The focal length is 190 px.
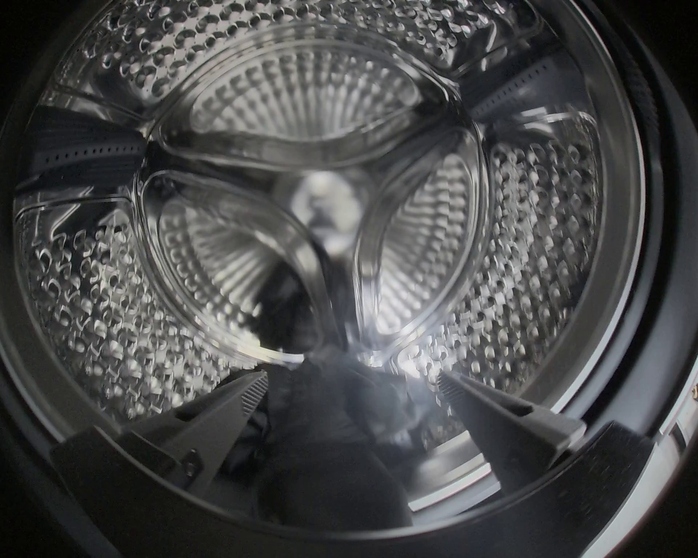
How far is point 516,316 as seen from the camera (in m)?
0.18

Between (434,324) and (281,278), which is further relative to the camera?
(434,324)

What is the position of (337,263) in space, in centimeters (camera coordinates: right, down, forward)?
(-1.4, -1.8, 23.2)

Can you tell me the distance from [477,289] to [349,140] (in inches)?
10.58

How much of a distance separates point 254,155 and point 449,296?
13.46 inches

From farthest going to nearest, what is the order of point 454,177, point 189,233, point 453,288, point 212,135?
1. point 453,288
2. point 454,177
3. point 189,233
4. point 212,135

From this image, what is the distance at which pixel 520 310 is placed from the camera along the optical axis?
179 mm

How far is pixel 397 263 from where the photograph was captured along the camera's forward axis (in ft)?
0.91

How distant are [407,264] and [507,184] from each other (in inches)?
7.36

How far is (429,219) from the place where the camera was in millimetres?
266

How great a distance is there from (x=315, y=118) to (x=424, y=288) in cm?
29.2

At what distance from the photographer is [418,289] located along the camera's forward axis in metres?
0.31

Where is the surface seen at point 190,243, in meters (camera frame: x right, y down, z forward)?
(-0.201, -0.044, 0.194)

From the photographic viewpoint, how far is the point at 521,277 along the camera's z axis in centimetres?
18.5

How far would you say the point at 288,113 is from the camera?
6.23 inches

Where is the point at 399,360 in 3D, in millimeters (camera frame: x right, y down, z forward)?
(84, 138, 294)

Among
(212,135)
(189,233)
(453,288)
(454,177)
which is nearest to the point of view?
(212,135)

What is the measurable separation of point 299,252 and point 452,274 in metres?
0.25

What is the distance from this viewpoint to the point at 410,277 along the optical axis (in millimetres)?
296

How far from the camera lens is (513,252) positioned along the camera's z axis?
0.20m

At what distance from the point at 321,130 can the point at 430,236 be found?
0.21 m

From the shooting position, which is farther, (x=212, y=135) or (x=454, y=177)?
(x=454, y=177)

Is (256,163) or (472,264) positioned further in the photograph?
(472,264)
